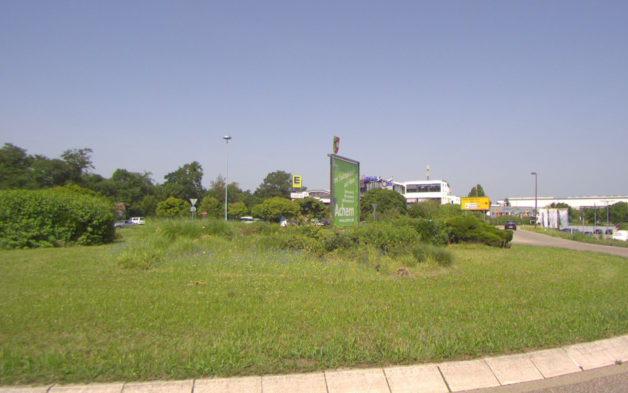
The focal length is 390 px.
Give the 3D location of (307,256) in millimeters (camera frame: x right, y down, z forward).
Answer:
(-121, 1209, 8261)

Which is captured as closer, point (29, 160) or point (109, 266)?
point (109, 266)

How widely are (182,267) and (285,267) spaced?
6.12ft

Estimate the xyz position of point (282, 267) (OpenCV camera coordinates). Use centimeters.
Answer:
(-59, 129, 747)

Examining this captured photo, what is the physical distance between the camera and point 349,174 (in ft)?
52.6

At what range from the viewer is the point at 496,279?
272 inches

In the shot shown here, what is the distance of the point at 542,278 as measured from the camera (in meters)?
7.10

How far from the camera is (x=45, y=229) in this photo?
12189 millimetres

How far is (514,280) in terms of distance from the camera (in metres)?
7.01

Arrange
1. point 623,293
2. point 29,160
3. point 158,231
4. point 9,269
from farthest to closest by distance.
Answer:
point 29,160 → point 158,231 → point 9,269 → point 623,293

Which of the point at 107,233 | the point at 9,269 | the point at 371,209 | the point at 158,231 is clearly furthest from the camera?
the point at 371,209

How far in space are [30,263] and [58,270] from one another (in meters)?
1.30

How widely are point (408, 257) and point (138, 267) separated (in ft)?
17.7

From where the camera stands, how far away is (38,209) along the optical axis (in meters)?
12.3

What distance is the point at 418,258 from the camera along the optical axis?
8.53m

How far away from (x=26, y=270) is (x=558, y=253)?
13919 mm

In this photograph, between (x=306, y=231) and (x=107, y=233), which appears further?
(x=107, y=233)

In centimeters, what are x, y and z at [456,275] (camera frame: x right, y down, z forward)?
(264, 139, 714)

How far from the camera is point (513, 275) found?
25.0ft

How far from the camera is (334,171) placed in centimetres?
1483

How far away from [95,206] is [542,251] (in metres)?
14.6

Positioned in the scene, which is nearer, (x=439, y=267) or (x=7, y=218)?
(x=439, y=267)

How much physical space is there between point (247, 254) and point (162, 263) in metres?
1.59
